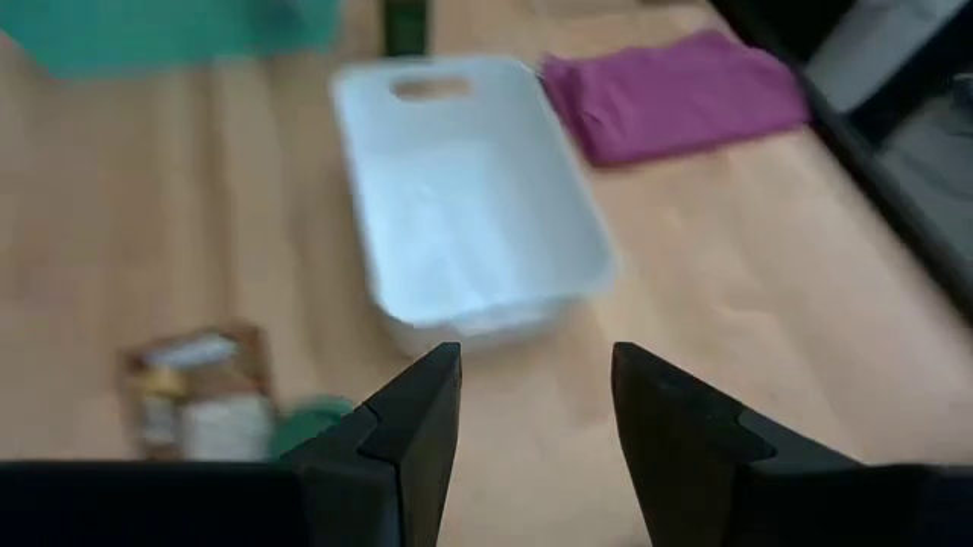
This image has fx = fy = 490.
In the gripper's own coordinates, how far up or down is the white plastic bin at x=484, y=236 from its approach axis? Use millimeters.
down 48
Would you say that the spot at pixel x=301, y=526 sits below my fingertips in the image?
Yes.
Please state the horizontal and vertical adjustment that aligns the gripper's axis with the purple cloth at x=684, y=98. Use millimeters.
right 175, up 51
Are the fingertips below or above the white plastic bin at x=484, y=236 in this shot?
Below.
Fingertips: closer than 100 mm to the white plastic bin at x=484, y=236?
No.
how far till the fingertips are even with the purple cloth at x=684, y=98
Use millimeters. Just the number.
399
